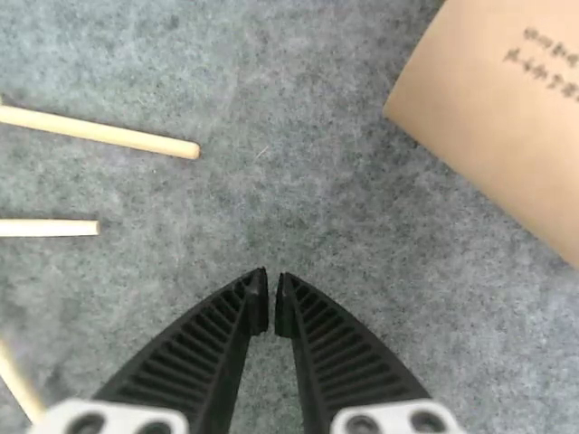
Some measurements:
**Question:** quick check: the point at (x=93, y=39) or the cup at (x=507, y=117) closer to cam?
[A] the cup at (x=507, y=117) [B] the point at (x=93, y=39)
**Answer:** [A]

